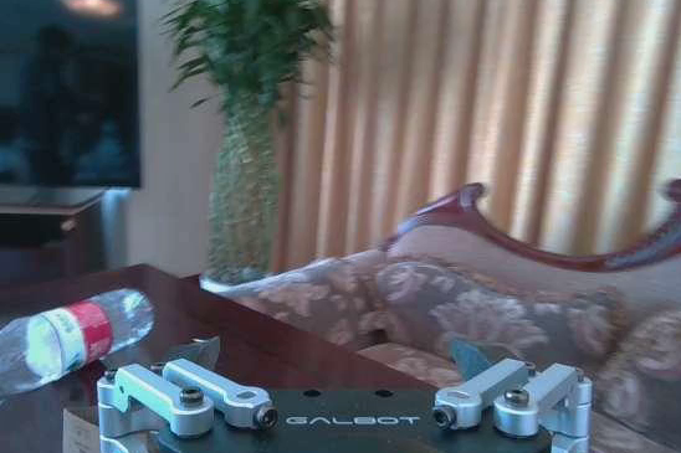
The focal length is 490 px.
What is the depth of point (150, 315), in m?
0.55
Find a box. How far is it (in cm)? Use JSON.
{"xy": [78, 448], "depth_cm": 33.1}
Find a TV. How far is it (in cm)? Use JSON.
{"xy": [26, 72], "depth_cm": 216.3}
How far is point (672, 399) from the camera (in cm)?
104.2
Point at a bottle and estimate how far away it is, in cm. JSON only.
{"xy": [45, 344], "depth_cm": 43.8}
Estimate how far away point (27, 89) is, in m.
2.18
